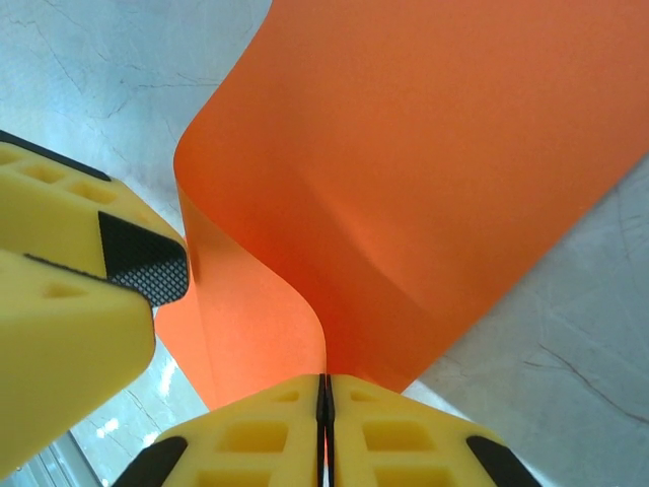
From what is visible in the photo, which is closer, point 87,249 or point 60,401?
point 60,401

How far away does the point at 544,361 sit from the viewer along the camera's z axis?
0.268 ft

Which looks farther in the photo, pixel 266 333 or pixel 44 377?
pixel 266 333

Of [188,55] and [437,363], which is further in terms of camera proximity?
[188,55]

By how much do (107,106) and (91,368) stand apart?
0.145 m

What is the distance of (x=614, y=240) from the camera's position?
2.81 inches

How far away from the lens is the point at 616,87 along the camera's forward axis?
0.221 feet

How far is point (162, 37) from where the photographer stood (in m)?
0.142

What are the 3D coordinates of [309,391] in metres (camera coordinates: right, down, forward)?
(-0.002, 0.029, 0.079)

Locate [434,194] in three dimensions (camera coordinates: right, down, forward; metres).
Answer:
(0.026, -0.011, 0.089)

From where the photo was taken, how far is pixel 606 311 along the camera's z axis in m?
0.074

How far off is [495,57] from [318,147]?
0.046 metres

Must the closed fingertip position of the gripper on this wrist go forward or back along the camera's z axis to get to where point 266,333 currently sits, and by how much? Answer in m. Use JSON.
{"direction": "forward", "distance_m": 0.035}

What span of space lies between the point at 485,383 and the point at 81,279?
85mm

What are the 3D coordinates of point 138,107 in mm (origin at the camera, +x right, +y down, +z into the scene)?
(-73, -55, 158)

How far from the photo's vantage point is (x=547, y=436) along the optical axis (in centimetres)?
8.3

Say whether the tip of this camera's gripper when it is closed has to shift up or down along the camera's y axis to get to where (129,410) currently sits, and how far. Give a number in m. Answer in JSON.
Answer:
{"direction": "down", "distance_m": 0.051}

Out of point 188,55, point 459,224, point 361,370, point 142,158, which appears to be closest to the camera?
point 459,224

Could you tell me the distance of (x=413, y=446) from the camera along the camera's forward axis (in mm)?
69

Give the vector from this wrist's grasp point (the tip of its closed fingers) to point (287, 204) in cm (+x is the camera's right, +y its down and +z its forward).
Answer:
(-1.1, -4.7, 2.3)

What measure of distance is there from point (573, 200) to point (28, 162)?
0.123 m

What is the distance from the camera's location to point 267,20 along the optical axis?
0.111 m

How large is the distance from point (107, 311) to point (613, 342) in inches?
3.58

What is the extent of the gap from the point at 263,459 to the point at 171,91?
5.15 inches

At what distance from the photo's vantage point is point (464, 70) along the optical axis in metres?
0.081

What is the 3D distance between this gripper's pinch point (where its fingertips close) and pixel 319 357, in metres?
0.023

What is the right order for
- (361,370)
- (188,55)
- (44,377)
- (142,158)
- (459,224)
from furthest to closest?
(142,158) → (188,55) → (361,370) → (459,224) → (44,377)
